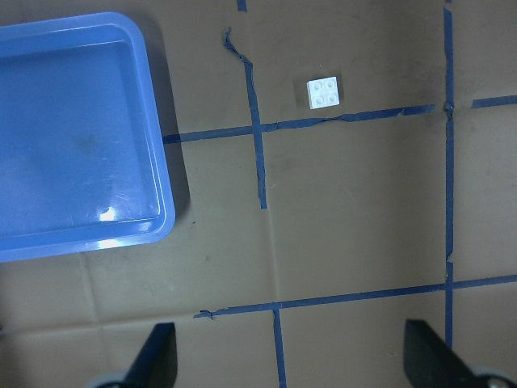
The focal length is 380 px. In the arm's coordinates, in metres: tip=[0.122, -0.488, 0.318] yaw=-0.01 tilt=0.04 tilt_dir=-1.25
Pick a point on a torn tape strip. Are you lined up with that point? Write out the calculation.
Torn tape strip: at (490, 101)
Where the gripper would land: (266, 200)
Offset right in the picture ≈ 0.278 m
Offset up in the picture ≈ 0.119 m
Picture right, in the arm's axes = (cos(yaw), sin(yaw)) = (cos(-0.01), sin(-0.01)) = (1.000, -0.010)
Picture up, in the arm's axes = (-sin(yaw), cos(yaw)) = (0.010, 1.000)
Move = offset right × picture right + offset up × picture up = 0.278 × (1.000, -0.010) + 0.119 × (0.010, 1.000) = (0.279, 0.116) m
New position = tip + move = (0.122, -0.488) + (0.279, 0.116) = (0.401, -0.372) m
Length of the move = √(0.279² + 0.116²) = 0.302 m
Lined up (within 0.02 m)? 0.302 ≥ 0.02, so no
